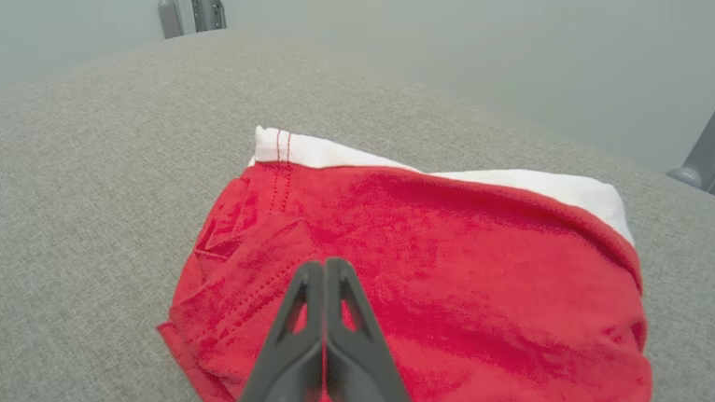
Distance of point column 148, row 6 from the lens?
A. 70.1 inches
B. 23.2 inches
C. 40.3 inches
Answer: C.
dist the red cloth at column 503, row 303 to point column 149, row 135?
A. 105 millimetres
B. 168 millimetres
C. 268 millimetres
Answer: C.
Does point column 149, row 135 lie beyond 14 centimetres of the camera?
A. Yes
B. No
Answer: A.
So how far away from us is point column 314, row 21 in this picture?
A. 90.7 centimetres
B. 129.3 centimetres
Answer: A.
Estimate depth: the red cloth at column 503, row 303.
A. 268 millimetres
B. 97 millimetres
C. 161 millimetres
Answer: C.
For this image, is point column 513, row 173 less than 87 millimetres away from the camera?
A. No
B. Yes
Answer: A.
